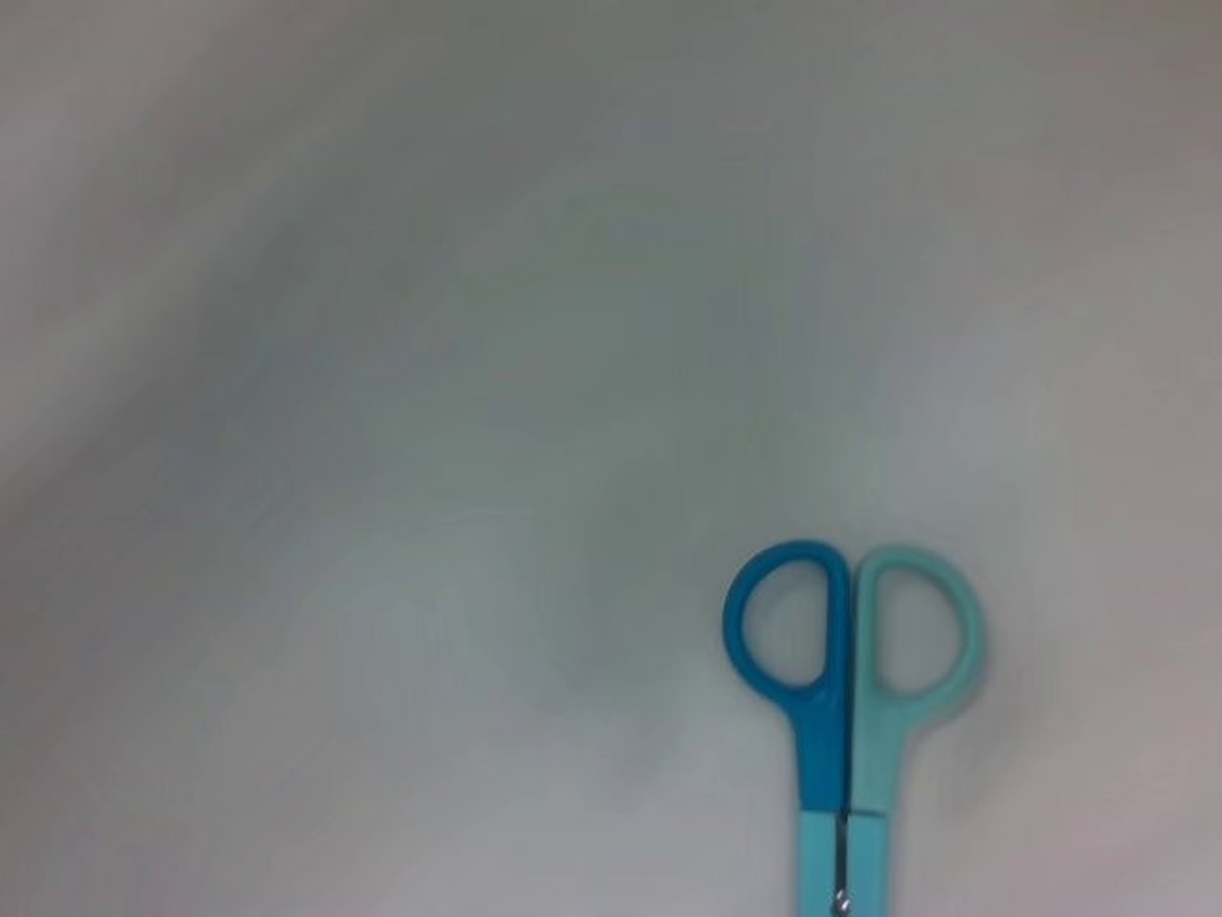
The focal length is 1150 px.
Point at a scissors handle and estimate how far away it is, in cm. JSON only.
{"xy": [888, 715], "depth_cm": 23.2}
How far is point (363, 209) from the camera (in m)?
0.278
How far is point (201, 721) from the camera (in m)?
0.266
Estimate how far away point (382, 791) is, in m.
0.256
